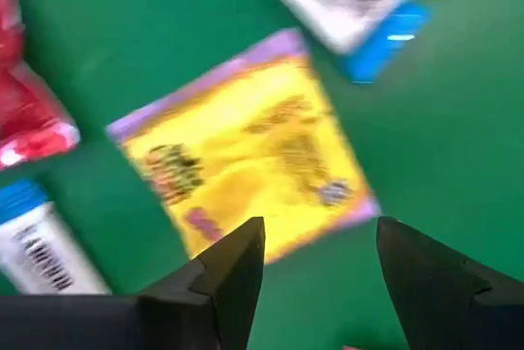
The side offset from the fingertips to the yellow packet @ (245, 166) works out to 3.0 centimetres left.
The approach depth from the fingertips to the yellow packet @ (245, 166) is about 2.2 centimetres.
